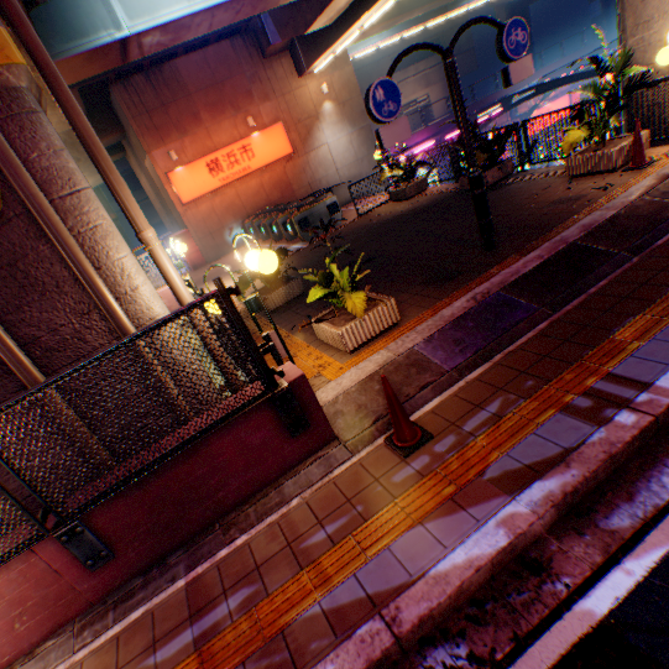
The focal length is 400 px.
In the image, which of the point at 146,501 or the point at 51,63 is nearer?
the point at 146,501

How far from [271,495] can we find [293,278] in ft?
20.4

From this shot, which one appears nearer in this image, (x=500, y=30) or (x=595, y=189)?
(x=500, y=30)

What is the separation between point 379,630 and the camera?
2681 millimetres

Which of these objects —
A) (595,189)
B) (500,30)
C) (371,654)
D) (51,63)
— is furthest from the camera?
(595,189)

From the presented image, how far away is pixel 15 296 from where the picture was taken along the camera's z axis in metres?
4.14

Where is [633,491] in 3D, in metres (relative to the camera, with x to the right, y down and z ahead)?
(2.30, 1.22, 3.14)

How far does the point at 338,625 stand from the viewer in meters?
2.80

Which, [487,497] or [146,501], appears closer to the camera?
[487,497]

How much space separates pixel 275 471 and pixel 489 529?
2263 millimetres

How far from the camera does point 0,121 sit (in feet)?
12.6

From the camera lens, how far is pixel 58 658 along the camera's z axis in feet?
11.0

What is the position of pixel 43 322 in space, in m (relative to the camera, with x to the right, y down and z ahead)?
(-3.30, -0.14, 4.30)

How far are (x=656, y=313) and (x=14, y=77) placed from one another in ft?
23.3

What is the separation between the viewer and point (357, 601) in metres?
2.91

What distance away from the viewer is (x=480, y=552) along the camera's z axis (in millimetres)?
2924

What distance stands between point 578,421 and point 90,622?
497 centimetres

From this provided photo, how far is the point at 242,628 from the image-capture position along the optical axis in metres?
3.01

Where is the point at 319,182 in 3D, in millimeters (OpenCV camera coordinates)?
(-944, -8682, 23314)

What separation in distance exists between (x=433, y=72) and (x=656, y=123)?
5275cm

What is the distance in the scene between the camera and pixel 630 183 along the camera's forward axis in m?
7.69

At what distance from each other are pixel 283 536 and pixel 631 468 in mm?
3047

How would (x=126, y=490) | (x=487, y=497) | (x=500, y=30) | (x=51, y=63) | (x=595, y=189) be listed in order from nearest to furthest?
1. (x=487, y=497)
2. (x=126, y=490)
3. (x=51, y=63)
4. (x=500, y=30)
5. (x=595, y=189)
